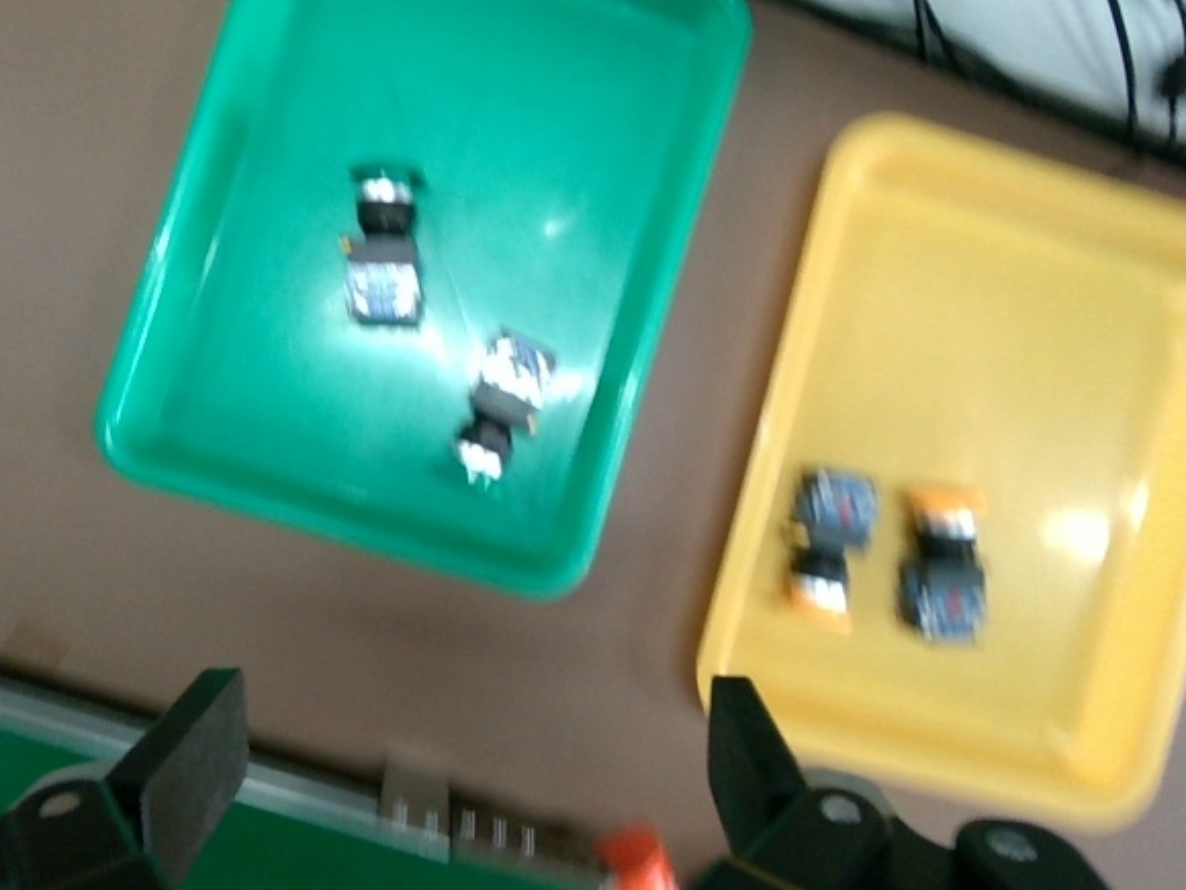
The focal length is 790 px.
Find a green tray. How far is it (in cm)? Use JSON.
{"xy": [542, 60], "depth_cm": 42.1}
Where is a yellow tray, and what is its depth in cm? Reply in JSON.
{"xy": [984, 336], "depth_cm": 44.4}
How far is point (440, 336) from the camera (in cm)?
41.7
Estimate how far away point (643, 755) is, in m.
0.428
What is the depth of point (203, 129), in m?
0.384
